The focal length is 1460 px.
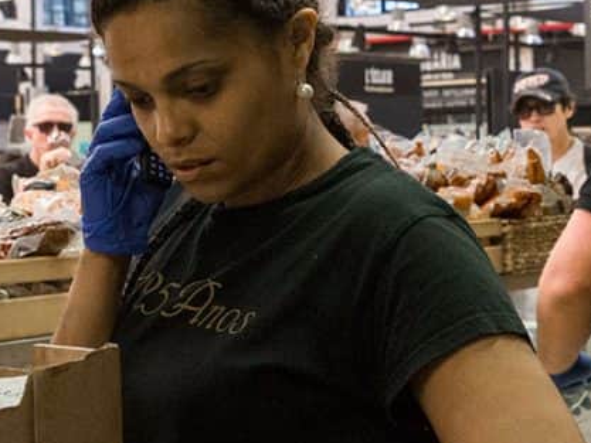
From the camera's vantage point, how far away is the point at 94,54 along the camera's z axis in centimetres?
1215

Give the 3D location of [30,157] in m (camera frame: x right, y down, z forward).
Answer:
(-1.51, -0.36, 8.23)

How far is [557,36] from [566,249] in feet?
56.4

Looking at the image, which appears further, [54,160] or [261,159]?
[54,160]

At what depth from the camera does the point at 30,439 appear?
1.44 meters

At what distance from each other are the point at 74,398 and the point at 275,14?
1.57ft

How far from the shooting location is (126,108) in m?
1.97

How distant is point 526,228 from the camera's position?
4.27 m

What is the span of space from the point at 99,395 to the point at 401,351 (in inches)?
12.5

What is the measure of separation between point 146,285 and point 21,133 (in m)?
10.6

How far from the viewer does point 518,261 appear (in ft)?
14.0

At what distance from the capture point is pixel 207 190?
5.47 feet

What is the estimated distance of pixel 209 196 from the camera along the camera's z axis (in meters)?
1.68

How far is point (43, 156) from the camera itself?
7454mm

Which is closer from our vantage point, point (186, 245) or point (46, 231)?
point (186, 245)

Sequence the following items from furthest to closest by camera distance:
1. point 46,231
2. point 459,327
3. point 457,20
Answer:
point 457,20, point 46,231, point 459,327

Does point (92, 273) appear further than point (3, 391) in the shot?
Yes

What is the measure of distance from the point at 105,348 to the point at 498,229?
9.06 feet

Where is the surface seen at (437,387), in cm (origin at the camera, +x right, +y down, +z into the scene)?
(14, 16, 148)

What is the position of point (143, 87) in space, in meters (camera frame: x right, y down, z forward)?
(-0.17, -0.15, 1.60)

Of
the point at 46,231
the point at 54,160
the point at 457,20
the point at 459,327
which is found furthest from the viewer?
the point at 457,20

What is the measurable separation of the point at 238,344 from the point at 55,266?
150 cm

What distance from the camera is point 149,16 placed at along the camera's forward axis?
5.16 feet
